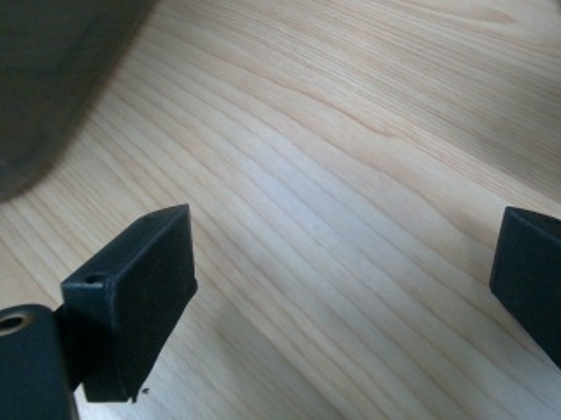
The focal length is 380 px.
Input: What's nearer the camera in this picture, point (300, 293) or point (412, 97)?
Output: The nearer one is point (300, 293).
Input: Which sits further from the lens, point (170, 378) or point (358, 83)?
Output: Point (358, 83) sits farther back.
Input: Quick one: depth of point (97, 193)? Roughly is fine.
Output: Around 6 inches.
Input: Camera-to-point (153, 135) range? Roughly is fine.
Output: It's 6 inches away.
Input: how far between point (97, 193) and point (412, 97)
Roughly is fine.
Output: The distance is about 5 inches.
